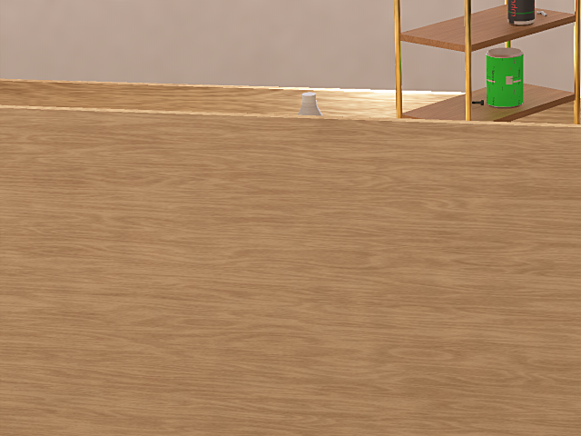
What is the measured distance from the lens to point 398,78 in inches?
165.90

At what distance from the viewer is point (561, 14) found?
4.310 meters

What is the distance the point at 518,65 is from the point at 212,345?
827 millimetres

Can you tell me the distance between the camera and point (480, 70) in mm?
7517

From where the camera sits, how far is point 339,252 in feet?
13.057

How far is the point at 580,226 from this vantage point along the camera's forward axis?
3845 mm

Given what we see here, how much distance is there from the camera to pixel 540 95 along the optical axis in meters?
4.340

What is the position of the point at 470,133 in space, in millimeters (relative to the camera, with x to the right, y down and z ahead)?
(326, -154, 3844)

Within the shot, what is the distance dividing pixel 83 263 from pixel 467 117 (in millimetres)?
799

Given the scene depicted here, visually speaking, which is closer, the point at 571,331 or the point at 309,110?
the point at 571,331

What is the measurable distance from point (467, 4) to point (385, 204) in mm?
430

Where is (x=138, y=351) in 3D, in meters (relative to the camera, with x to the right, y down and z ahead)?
(-0.297, 0.260, 4.151)

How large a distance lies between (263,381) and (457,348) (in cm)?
39.3

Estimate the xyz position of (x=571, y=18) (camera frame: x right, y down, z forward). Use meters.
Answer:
(0.568, -0.403, 4.289)

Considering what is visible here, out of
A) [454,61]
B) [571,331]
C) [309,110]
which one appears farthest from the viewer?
[454,61]

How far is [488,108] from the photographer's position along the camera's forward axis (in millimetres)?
4258

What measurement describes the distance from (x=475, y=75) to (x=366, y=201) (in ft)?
12.027

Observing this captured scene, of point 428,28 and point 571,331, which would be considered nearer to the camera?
point 571,331

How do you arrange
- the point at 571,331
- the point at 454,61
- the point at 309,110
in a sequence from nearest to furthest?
the point at 571,331 < the point at 309,110 < the point at 454,61

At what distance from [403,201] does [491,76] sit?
0.454 m

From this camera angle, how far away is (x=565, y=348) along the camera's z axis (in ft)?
12.875

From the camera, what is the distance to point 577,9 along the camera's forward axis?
14.079 ft

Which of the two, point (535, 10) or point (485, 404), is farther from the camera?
point (535, 10)
